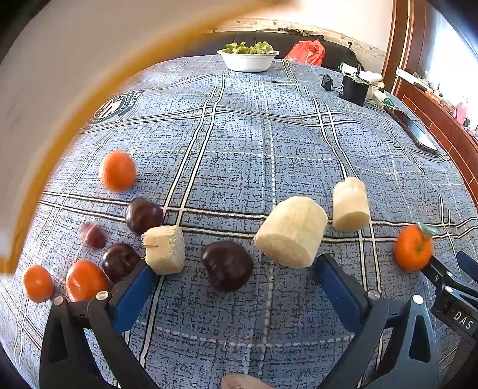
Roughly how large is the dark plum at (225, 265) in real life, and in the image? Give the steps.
Actual span ≈ 2.6 cm
Edge pixels: (207, 273), (250, 256)
Apparent span = sqrt((250 - 207)^2 + (273 - 256)^2) = 46 px
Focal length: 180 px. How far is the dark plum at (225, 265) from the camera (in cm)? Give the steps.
Depth = focal length * actual span / apparent span = 180 * 2.6 / 46 = 10.2 cm
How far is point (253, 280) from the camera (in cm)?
10.5
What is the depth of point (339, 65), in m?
0.94
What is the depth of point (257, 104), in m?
0.24
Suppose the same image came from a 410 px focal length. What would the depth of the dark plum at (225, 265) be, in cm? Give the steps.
Depth = focal length * actual span / apparent span = 410 * 2.6 / 46 = 23.2 cm
